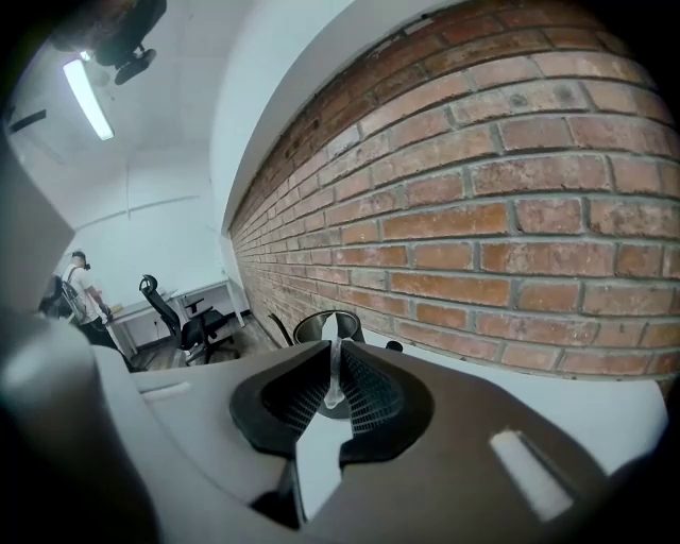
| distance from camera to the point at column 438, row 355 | 29 centimeters |
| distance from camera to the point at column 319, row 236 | 50 centimeters |
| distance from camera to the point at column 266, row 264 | 100 centimeters |
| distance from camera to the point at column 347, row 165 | 34 centimeters |
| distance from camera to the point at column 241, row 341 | 170 centimeters |
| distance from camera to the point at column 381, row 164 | 28 centimeters |
